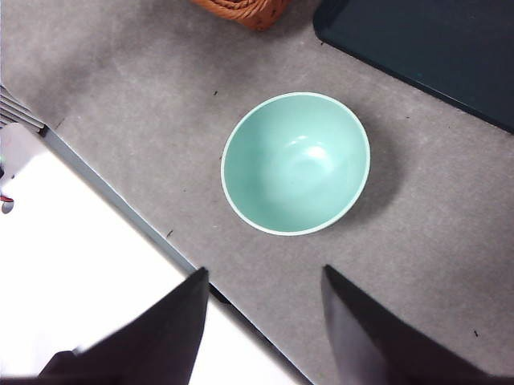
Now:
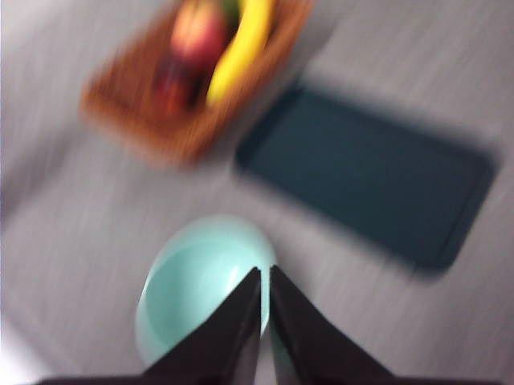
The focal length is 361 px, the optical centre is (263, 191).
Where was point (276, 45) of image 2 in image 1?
out of view
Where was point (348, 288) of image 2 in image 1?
[450, 173]
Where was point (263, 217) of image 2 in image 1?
[349, 92]
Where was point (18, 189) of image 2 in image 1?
[86, 65]
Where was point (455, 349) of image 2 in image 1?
out of view
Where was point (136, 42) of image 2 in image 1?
out of view
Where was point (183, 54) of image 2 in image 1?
out of view
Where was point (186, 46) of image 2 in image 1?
out of view
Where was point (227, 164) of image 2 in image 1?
[306, 29]
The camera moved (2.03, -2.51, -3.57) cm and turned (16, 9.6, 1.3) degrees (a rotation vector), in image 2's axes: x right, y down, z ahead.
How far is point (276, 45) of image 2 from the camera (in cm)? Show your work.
Same point in image 1: out of view, so can't triangulate
Depth by eye: about 44.8 cm
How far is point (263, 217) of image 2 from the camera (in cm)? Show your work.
Same point in image 1: (349, 92)
Lens distortion: small
Corrected for the turn = (349, 92) rotated by (-16, -9.6, -1.3) degrees = (284, 195)
Shift in y = 195 - 217 = -22 px
Pixels from centre = 195 - 191 = 4 px
Depth = (focal length * move down - pixels from centre * move ahead) / shift = (361 * (-2.51) - 4 * (-3.57)) / (-22) = (-906.11 - (-14.28)) / (-22) = -891.83 / (-22) = 40.5 cm
